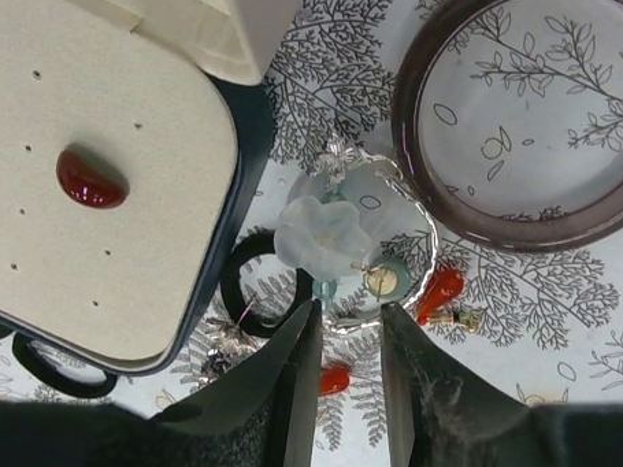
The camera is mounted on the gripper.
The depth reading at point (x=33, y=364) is 23 cm.
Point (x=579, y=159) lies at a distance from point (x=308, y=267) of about 8 cm.
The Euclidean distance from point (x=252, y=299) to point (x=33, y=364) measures 11 cm.
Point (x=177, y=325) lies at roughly 16 cm from the camera.
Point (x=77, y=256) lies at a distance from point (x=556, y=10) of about 14 cm.
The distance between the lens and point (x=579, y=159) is 14 cm.
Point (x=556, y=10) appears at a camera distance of 13 cm.
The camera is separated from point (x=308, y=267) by 16 cm.
